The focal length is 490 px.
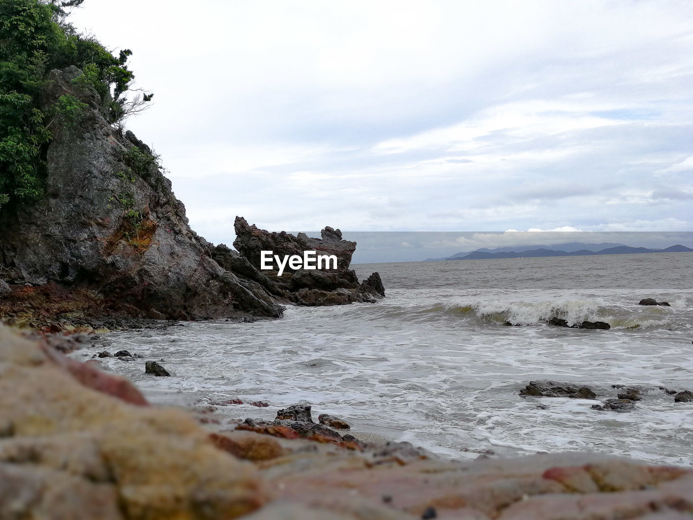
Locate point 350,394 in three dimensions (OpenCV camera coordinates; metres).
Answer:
(0.08, 2.70, 9.87)

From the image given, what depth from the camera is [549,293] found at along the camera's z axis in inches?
1437

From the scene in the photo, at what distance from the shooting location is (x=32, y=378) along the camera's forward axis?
2.20 meters

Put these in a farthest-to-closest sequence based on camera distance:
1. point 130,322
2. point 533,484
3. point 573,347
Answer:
point 130,322
point 573,347
point 533,484

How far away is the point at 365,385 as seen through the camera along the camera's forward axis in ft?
34.7

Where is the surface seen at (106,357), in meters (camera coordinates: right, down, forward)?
(-6.14, 2.48, 12.49)

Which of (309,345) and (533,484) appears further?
(309,345)

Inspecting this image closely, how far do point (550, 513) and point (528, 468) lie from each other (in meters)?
0.73

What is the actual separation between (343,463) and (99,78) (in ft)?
92.2

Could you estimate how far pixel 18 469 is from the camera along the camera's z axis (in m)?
1.66

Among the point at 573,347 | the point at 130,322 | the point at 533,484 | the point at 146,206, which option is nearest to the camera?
the point at 533,484

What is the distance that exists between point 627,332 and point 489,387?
35.2 feet

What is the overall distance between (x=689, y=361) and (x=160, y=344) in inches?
599

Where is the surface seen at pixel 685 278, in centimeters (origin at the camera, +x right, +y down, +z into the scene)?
(3311, 183, 4777)

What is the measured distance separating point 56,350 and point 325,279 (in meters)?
29.4

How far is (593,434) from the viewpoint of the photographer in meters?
7.27

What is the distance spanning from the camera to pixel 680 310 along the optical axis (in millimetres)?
20885

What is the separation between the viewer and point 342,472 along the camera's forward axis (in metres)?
2.70

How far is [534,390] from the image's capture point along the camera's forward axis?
9.56 m

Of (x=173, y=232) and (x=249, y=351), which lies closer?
(x=249, y=351)

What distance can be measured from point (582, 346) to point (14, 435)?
53.5 ft

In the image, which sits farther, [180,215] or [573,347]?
[180,215]

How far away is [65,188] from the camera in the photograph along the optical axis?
21554 millimetres
